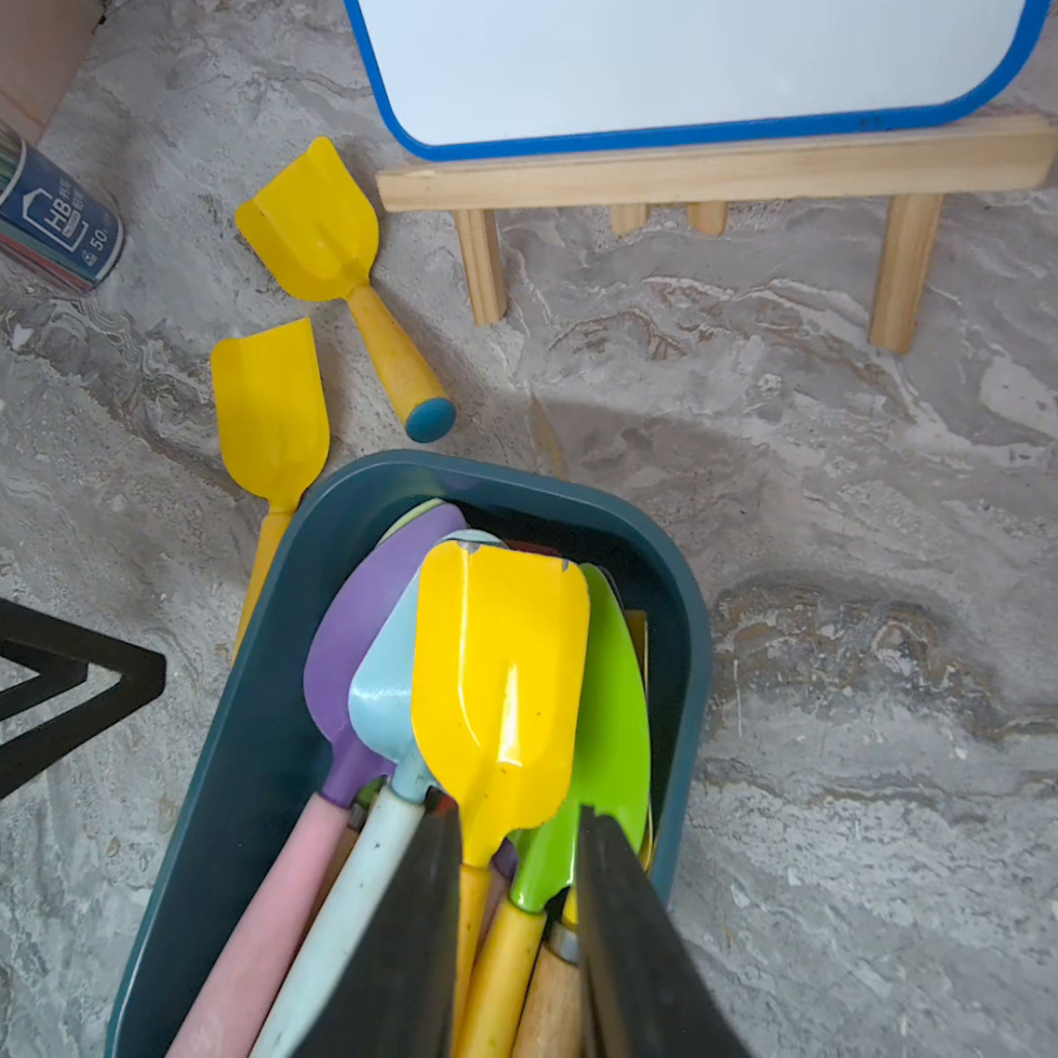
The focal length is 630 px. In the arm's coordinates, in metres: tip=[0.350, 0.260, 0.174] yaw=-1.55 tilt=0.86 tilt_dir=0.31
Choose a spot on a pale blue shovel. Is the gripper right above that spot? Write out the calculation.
Pale blue shovel: at (382, 676)
Spot straight below the gripper: (642, 789)
Error right in the picture ≈ -0.095 m
Error up in the picture ≈ 0.034 m
Picture right, in the arm's axes = (cos(yaw), sin(yaw)) = (cos(-1.55), sin(-1.55)) = (0.021, -1.000)
Picture up, in the arm's axes = (-sin(yaw), cos(yaw)) = (1.000, 0.021)
Move = error right × picture right + error up × picture up = -0.095 × (0.021, -1.000) + 0.034 × (1.000, 0.021) = (0.032, 0.096) m
Goal = tip + move = (0.350, 0.260) + (0.032, 0.096) = (0.382, 0.356) m
Distance to move = √(0.032² + 0.096²) = 0.101 m
Lined up (within 0.02 m)? 0.101 ≥ 0.02, so no
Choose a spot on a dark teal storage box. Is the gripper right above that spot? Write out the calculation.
Dark teal storage box: at (264, 757)
Spot straight below the gripper: (642, 789)
Error right in the picture ≈ -0.150 m
Error up in the picture ≈ 0.006 m
Picture right, in the arm's axes = (cos(yaw), sin(yaw)) = (cos(-1.55), sin(-1.55)) = (0.021, -1.000)
Picture up, in the arm's axes = (-sin(yaw), cos(yaw)) = (1.000, 0.021)
Move = error right × picture right + error up × picture up = -0.150 × (0.021, -1.000) + 0.006 × (1.000, 0.021) = (0.003, 0.150) m
Goal = tip + move = (0.350, 0.260) + (0.003, 0.150) = (0.353, 0.410) m
Distance to move = √(0.003² + 0.150²) = 0.150 m
Lined up (within 0.02 m)? 0.150 ≥ 0.02, so no
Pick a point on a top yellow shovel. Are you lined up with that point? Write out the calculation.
Top yellow shovel: at (308, 222)
Spot straight below the gripper: (642, 789)
Error right in the picture ≈ -0.185 m
Error up in the picture ≈ 0.281 m
Picture right, in the arm's axes = (cos(yaw), sin(yaw)) = (cos(-1.55), sin(-1.55)) = (0.021, -1.000)
Picture up, in the arm's axes = (-sin(yaw), cos(yaw)) = (1.000, 0.021)
Move = error right × picture right + error up × picture up = -0.185 × (0.021, -1.000) + 0.281 × (1.000, 0.021) = (0.277, 0.191) m
Goal = tip + move = (0.350, 0.260) + (0.277, 0.191) = (0.627, 0.451) m
Distance to move = √(0.277² + 0.191²) = 0.336 m
Lined up (within 0.02 m)? 0.336 ≥ 0.02, so no
